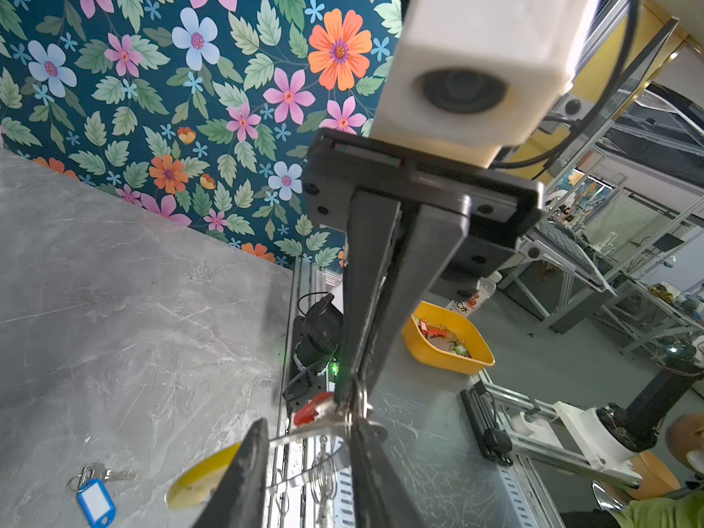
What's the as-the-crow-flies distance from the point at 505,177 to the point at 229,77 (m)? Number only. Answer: 0.615
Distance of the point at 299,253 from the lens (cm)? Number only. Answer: 79.7
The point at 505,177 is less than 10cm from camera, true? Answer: No
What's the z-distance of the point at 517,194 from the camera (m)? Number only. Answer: 0.136
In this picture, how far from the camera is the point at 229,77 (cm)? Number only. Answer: 56.5
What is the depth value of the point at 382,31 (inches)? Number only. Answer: 22.2
